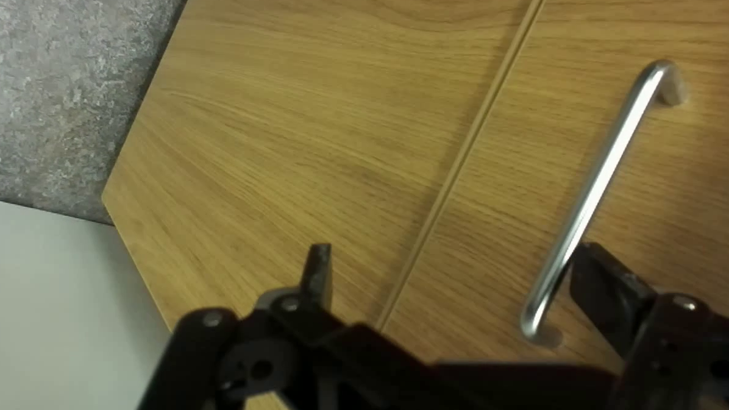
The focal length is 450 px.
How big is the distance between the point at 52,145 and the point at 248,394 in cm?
79.0

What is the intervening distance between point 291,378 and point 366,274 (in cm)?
13.4

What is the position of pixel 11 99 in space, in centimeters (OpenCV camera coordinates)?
(-53.4, -16.0, 67.4)

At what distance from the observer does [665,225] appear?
0.520ft

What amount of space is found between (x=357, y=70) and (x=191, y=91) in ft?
1.000

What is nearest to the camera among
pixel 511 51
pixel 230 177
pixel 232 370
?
pixel 232 370

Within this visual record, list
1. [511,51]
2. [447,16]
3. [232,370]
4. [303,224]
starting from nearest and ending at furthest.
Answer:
[232,370] < [511,51] < [447,16] < [303,224]

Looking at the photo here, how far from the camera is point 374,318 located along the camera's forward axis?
0.236 metres

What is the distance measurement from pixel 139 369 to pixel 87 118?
478mm

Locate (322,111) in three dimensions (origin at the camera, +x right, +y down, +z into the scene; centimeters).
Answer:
(-3.0, -6.8, 32.1)

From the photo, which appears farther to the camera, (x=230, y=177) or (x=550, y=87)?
(x=230, y=177)

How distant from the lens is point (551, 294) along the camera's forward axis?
0.502 ft

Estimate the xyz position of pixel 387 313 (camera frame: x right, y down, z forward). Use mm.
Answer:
(12, 56, 232)

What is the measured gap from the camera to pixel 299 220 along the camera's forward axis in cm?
30.7

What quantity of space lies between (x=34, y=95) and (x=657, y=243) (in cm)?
83.1

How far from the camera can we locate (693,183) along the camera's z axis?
155 mm

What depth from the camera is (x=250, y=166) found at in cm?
37.7

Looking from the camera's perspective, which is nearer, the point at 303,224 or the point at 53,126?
the point at 303,224

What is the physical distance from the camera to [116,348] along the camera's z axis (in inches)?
18.85

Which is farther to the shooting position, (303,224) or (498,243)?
(303,224)

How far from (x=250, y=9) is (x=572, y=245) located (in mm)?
429

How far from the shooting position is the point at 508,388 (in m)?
0.088

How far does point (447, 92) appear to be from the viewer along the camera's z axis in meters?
0.242
